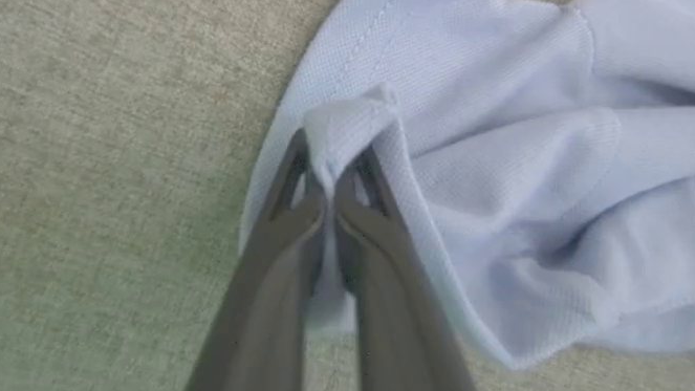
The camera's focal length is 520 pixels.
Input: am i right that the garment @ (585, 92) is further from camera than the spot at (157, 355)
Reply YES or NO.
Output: YES
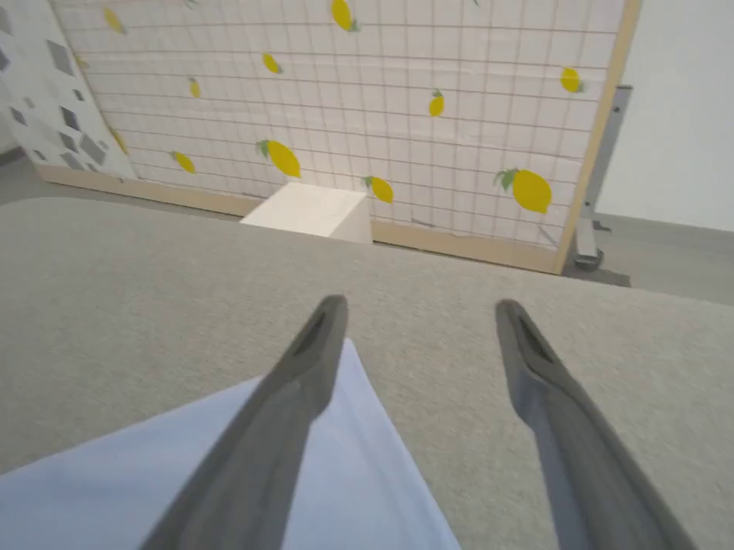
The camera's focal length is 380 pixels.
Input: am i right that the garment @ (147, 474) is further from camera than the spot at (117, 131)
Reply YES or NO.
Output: NO
